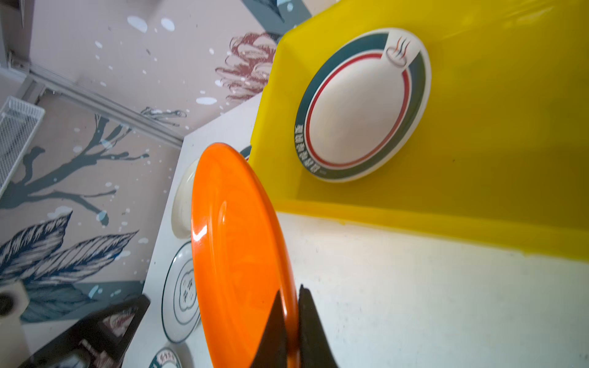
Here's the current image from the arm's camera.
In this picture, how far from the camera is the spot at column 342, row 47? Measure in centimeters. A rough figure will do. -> 28 cm
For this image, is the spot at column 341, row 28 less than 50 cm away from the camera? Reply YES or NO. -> YES
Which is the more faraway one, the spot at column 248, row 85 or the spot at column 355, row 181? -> the spot at column 248, row 85
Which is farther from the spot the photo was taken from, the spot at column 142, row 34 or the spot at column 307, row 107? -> the spot at column 142, row 34
